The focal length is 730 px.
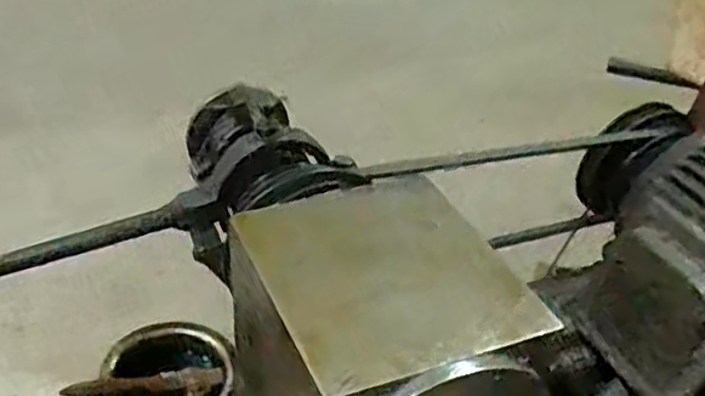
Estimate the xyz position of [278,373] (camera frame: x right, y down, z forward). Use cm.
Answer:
(-5.8, 13.7, 56.3)

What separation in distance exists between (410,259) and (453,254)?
2.8 cm

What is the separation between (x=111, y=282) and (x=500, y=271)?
1476mm

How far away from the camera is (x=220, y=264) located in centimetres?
61.8

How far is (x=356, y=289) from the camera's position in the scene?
0.469 metres

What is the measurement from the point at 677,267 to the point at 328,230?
0.891ft

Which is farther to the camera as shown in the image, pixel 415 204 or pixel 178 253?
pixel 178 253

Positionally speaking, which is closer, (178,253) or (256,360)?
(256,360)

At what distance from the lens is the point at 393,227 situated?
50.2 centimetres

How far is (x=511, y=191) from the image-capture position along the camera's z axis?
0.736 metres

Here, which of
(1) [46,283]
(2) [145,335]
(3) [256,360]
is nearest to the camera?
(3) [256,360]

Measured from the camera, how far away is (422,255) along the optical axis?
19.18 inches

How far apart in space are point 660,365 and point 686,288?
0.066 metres

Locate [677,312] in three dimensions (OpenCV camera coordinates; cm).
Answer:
(24.4, 8.7, 57.0)

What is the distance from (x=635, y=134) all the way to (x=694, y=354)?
251 mm

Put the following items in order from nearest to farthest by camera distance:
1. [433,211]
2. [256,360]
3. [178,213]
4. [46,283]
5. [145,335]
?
[433,211] < [256,360] < [178,213] < [145,335] < [46,283]

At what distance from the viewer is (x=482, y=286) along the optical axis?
461 mm

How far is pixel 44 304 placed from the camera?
1.717 m

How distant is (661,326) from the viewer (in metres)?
0.580

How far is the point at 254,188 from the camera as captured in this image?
62.8cm

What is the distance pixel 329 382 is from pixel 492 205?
1.261 feet

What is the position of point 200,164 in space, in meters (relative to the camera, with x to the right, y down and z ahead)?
(-0.151, -0.033, 0.721)

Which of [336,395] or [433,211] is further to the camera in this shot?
[433,211]
